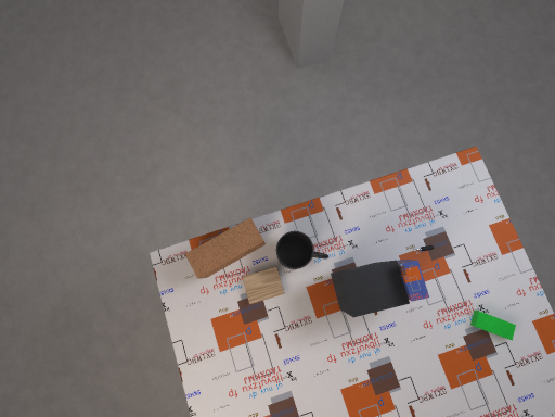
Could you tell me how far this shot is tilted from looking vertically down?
Approx. 11°
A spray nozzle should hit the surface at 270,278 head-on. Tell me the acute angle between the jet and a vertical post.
Approx. 0°
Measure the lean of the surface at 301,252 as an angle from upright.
Approx. 89°
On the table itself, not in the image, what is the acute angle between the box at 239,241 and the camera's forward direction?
Approx. 64°
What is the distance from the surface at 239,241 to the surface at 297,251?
Approx. 15.3 cm
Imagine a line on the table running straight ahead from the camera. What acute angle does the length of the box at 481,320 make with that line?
Approx. 66°
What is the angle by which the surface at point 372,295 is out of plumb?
Approx. 90°
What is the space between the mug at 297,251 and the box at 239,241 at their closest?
Approx. 2.8 cm
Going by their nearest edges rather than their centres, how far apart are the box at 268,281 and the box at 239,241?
Approx. 3.8 cm
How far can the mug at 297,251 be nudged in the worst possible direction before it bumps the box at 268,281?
Approx. 1.1 cm
